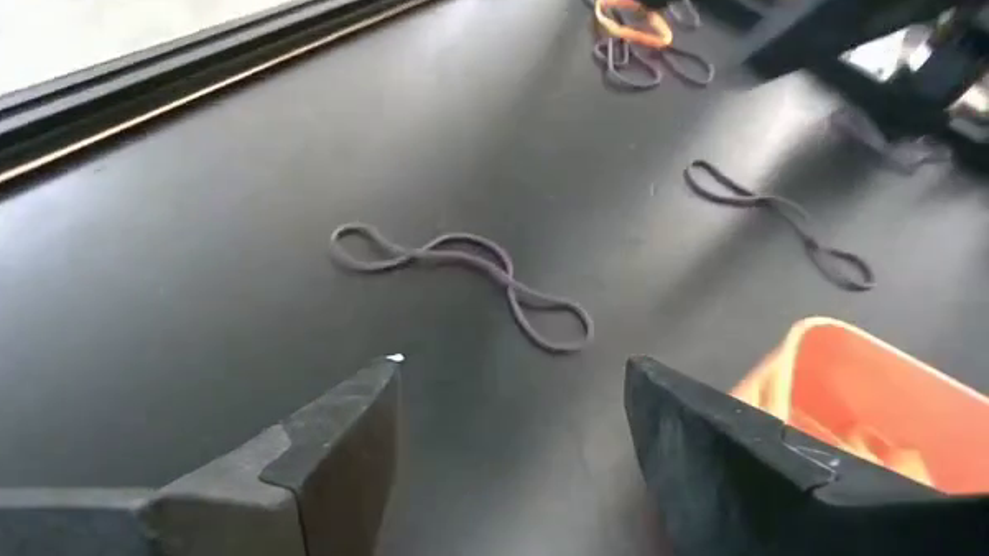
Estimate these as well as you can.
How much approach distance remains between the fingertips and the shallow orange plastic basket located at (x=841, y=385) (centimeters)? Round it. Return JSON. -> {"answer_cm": 11}
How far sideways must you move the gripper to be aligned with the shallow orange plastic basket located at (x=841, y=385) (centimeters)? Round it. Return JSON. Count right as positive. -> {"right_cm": 16}
